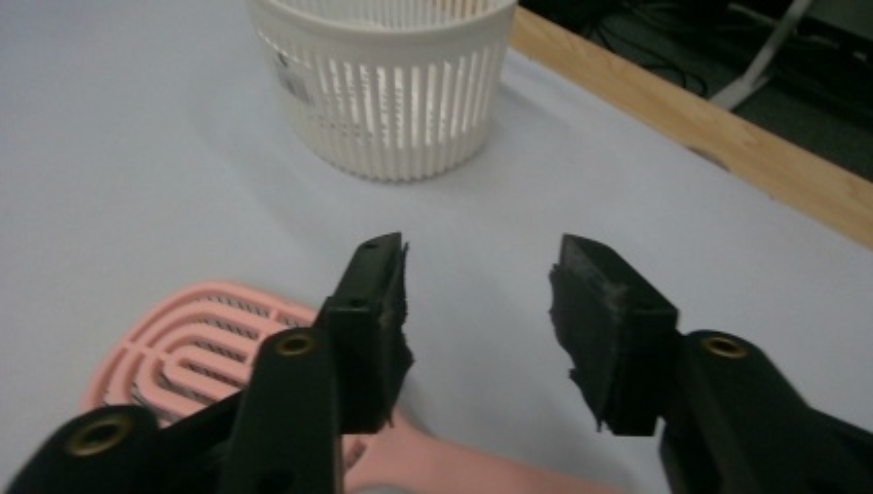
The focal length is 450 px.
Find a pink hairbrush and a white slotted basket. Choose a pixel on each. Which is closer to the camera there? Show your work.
Pink hairbrush: at (178, 365), depth ≈ 17.3 cm
White slotted basket: at (386, 66), depth ≈ 20.6 cm
Compare the depths: 17.3 < 20.6
Answer: pink hairbrush
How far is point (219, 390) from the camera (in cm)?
16.5
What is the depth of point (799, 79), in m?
1.51
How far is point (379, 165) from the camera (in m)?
0.26
